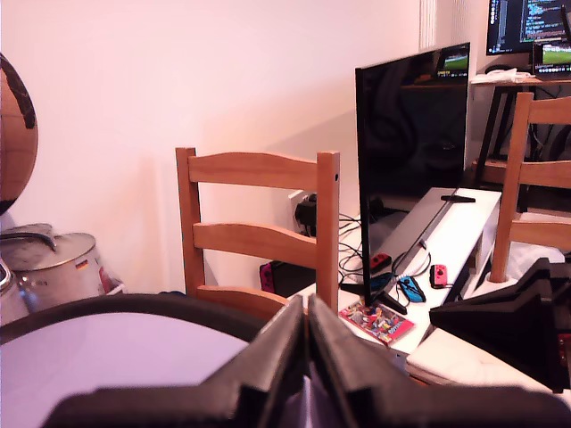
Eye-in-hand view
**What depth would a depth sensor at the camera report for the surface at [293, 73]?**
43.8 in or so.

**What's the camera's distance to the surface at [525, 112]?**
Maybe 33.6 in.

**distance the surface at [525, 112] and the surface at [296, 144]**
About 22.8 in, straight-line.

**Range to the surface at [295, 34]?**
I'd estimate 42.7 in.

